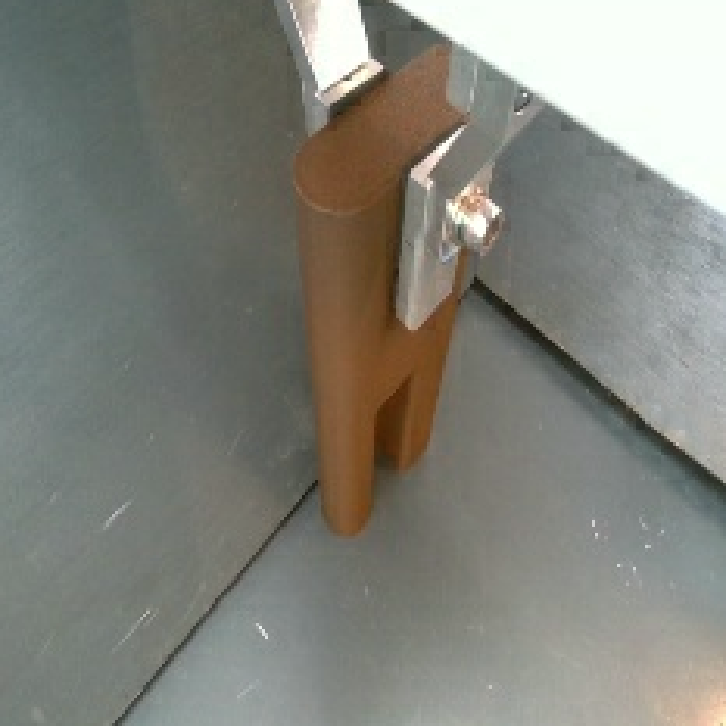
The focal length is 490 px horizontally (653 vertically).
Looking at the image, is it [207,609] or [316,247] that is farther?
[207,609]

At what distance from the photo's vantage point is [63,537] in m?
0.173

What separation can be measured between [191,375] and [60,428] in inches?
1.90

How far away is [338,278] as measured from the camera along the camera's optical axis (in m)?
0.134

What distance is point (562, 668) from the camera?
210 mm

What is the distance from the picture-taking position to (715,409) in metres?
0.239

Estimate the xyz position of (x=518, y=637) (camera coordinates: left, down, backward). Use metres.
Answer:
(-0.068, 0.090, -0.214)

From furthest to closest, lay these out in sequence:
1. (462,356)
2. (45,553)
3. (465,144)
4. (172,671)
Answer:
(462,356), (172,671), (45,553), (465,144)

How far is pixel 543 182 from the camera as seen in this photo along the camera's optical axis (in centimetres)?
27.4

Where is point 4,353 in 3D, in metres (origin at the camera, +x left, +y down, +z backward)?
(0.121, -0.002, -0.160)

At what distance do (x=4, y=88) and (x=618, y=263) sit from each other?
0.273m

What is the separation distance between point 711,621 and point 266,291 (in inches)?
8.96

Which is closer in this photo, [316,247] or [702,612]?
[316,247]

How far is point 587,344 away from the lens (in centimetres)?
26.4

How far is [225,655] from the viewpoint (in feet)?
0.675

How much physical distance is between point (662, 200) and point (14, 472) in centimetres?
29.8

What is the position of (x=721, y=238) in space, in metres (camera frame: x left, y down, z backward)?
(-0.173, -0.045, -0.237)

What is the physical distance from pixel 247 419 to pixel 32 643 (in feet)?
0.319

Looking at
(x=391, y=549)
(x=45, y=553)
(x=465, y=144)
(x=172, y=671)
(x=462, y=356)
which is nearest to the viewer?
(x=465, y=144)

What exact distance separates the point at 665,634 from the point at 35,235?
0.280 metres

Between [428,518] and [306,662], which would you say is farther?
[428,518]

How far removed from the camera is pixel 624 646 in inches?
8.45

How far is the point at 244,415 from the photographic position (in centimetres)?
21.1
